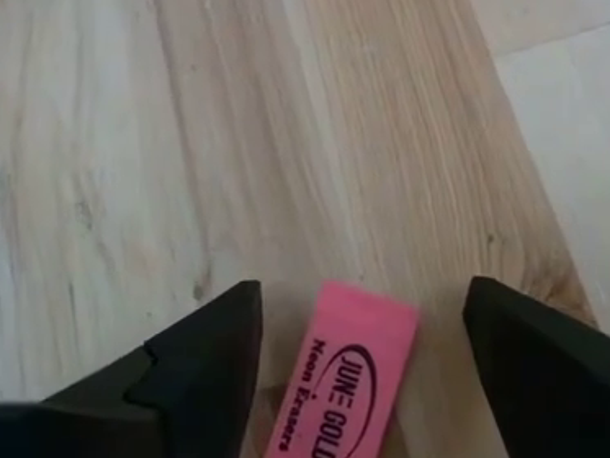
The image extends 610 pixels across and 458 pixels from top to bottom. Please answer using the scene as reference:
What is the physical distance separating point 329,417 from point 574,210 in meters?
0.061

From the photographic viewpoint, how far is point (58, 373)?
0.109 metres

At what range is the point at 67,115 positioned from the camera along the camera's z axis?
0.391 ft

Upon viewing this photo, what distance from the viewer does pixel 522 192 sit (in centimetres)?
10.2

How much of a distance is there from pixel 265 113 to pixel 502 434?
0.251ft

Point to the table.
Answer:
[89,161]

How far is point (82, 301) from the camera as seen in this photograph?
111 millimetres

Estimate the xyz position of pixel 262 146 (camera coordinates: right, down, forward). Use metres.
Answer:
(-0.009, -0.017, 0.111)

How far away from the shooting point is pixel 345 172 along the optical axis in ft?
0.354

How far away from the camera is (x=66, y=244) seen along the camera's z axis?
114 millimetres

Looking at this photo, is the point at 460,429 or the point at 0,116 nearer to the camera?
the point at 460,429

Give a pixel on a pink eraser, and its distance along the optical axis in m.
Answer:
(337, 395), 0.098 m

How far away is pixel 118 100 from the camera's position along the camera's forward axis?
118mm

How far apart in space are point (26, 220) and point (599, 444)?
11.3 centimetres

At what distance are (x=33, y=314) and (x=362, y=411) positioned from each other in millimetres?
70

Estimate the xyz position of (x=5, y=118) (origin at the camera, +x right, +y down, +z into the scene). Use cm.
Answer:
(-6.8, -2.5, 12.1)

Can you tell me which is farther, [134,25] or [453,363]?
[134,25]

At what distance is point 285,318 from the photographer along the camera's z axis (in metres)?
0.104

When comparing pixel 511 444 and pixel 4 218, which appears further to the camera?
pixel 4 218
